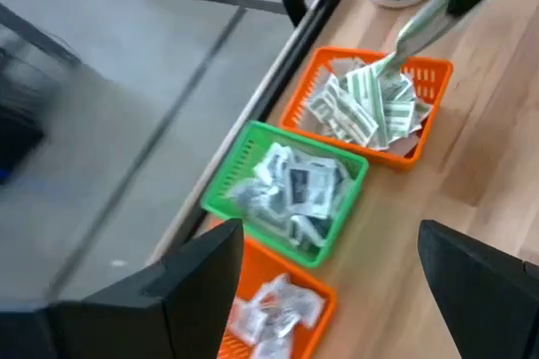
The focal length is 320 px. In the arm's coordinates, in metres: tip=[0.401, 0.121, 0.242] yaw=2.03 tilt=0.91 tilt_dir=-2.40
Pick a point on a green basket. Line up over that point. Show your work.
Green basket: at (230, 179)
Going straight down, the gripper lands at: (402, 316)
Gap right in the image ≈ -0.162 m
Gap up in the image ≈ 0.141 m
Image right, in the arm's axes = (cos(yaw), sin(yaw)) = (cos(2.03), sin(2.03)) = (-0.443, 0.896)
Image up, in the arm's axes = (-sin(yaw), cos(yaw)) = (-0.896, -0.443)
Move = gap right × image right + gap up × image up = -0.162 × (-0.443, 0.896) + 0.141 × (-0.896, -0.443) = (-0.055, -0.208) m
New position = tip + move = (0.401, 0.121) + (-0.055, -0.208) = (0.346, -0.087) m
Distance to move = √((-0.055)² + (-0.208)²) = 0.215 m
Lined up already (within 0.02 m)? 0.215 ≥ 0.02, so no
